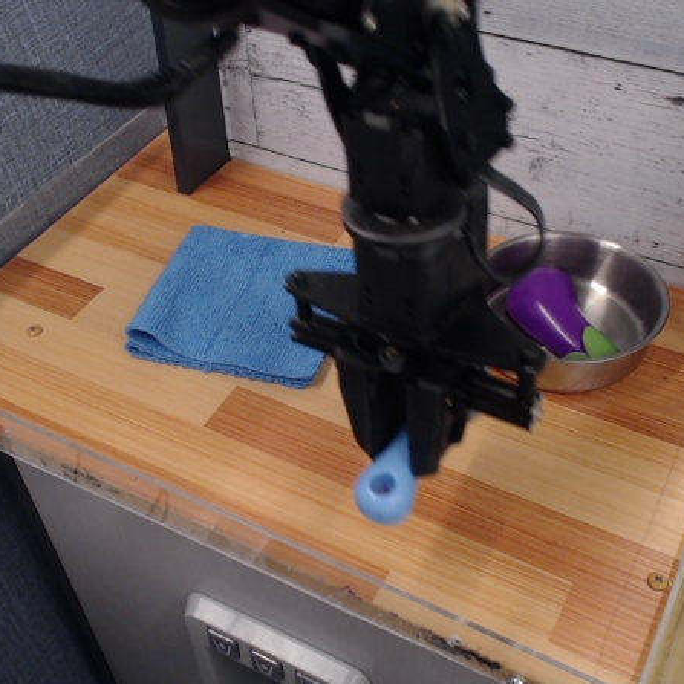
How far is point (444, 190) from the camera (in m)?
0.292
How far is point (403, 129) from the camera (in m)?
0.269
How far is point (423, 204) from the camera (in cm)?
28.3
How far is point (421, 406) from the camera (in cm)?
32.9
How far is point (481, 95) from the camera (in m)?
0.276
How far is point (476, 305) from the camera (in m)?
0.329
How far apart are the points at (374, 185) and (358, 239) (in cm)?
1.7
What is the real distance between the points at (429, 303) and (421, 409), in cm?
4.2
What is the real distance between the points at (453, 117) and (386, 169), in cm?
2.7
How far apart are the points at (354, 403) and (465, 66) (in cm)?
13.7
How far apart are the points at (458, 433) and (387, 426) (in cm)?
2.8
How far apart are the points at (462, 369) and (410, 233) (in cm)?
6.2
